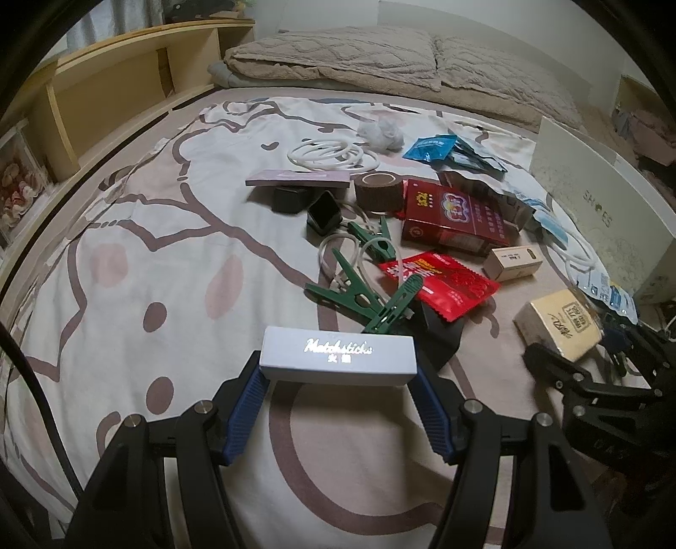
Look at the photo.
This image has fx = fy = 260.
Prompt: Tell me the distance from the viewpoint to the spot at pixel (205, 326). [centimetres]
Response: Its depth is about 14.2 cm.

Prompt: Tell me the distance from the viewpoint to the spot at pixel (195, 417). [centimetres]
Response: Its depth is about 6.5 cm.

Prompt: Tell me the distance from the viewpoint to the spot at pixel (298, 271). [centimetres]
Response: Its depth is about 17.7 cm.

